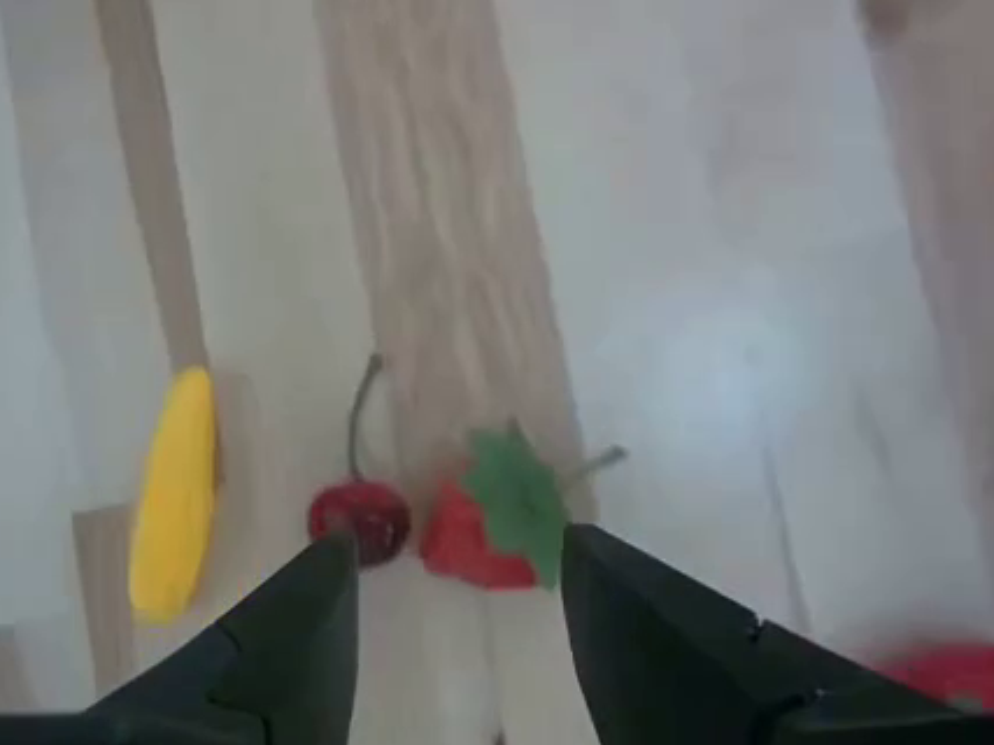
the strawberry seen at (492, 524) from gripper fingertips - 2.4in.
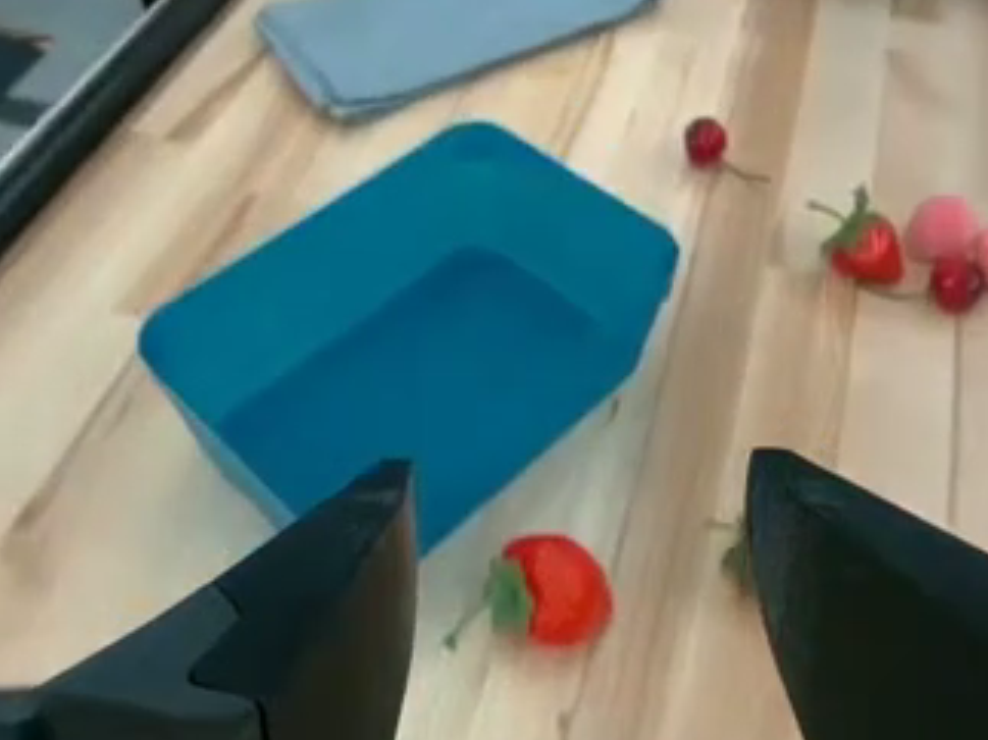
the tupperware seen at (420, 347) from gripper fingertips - 13.3in.
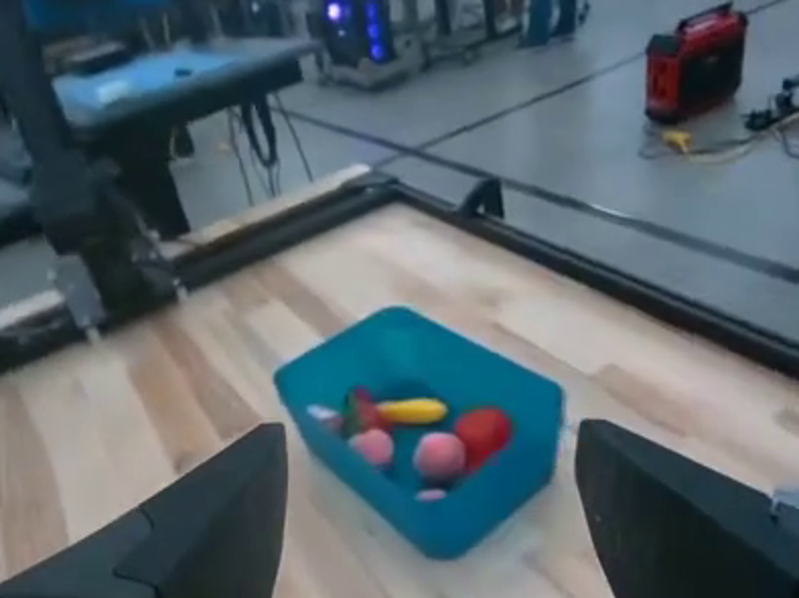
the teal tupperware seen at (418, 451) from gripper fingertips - 13.7in.
